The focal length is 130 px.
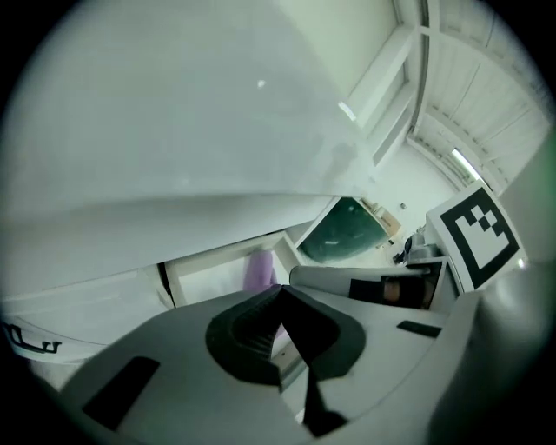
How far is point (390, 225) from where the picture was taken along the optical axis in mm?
2060

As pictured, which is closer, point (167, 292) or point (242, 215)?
point (242, 215)

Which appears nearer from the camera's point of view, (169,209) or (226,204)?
(169,209)

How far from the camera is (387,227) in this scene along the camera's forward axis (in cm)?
209.0

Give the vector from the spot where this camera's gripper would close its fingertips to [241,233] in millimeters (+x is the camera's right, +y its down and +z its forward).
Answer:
(-49, -40, 26)

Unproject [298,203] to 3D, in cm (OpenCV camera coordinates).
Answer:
(2.4, -2.2, 16.6)

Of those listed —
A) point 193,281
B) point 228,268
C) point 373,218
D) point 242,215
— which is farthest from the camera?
point 373,218

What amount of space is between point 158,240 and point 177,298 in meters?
0.119

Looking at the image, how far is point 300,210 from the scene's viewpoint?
18.9cm

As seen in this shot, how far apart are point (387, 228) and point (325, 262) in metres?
1.929

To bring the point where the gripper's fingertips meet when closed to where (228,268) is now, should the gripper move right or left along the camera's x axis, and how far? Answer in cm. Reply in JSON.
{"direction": "left", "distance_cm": 11.1}

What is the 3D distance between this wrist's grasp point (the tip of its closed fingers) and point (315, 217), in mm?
188

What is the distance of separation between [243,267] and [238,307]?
21.9 cm

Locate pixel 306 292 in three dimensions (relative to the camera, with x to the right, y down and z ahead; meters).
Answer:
(0.020, 0.054, 0.091)

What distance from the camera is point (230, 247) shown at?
22.3 centimetres

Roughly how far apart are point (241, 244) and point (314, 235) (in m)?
0.857

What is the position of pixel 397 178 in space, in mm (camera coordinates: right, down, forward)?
(3193, -1151, 2749)

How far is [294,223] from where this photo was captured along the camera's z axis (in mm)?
221

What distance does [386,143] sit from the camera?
1.852m

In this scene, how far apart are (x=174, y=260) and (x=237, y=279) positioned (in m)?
0.130

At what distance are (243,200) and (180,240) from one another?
0.058 metres

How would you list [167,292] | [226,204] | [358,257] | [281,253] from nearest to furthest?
1. [226,204]
2. [167,292]
3. [281,253]
4. [358,257]

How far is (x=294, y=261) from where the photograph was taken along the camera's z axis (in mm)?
301

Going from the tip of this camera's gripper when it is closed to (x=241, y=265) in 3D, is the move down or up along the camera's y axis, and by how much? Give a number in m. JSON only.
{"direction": "down", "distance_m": 0.043}

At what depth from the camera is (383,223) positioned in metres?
2.137

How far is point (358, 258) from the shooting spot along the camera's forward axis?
5.336 feet

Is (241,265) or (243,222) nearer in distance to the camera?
(243,222)
